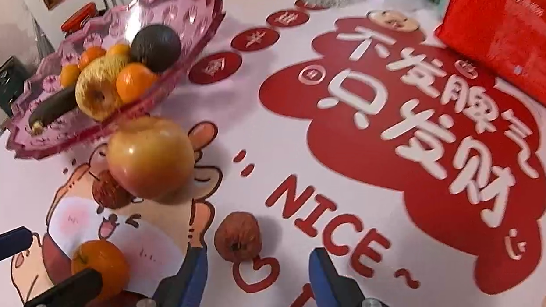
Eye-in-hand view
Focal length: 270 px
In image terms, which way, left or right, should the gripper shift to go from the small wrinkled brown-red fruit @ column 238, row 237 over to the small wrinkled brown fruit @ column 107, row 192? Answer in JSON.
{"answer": "left"}
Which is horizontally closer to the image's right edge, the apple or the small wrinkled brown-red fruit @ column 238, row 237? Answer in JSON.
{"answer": "the small wrinkled brown-red fruit"}
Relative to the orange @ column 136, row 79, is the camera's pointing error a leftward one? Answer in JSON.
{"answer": "no"}
